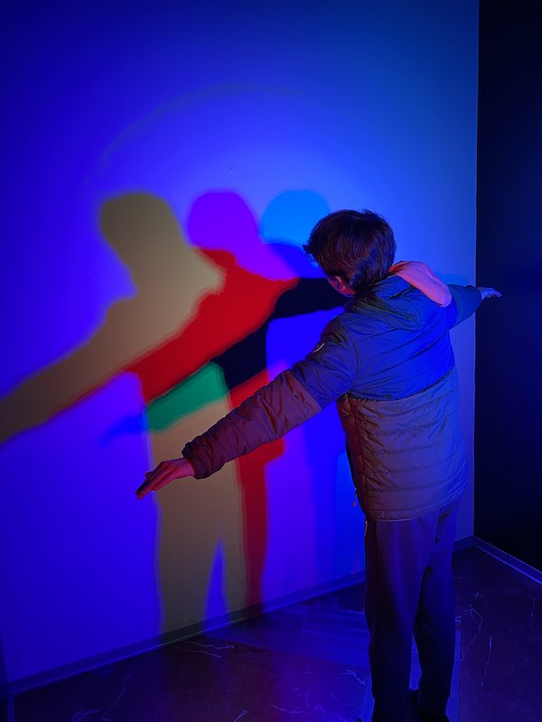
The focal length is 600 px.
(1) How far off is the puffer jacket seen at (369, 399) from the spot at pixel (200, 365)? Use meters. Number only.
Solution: 0.79
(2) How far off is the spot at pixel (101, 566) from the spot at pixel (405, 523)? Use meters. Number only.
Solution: 1.12
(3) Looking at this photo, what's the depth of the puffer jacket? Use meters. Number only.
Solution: 1.54
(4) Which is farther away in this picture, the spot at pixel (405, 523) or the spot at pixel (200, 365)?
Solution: spot at pixel (200, 365)
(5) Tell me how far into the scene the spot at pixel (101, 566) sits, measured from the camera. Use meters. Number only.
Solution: 2.11
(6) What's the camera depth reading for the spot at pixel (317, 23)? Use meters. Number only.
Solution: 2.13
